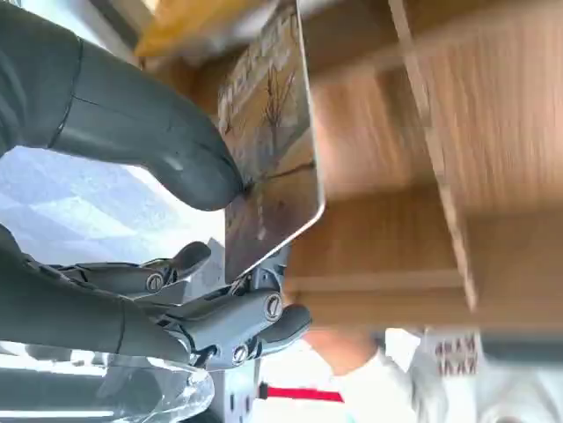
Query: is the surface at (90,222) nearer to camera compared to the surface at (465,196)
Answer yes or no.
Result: no
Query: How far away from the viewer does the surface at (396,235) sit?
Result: 20.8 centimeters
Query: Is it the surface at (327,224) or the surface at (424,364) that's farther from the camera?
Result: the surface at (424,364)
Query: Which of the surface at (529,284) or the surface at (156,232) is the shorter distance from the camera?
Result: the surface at (529,284)
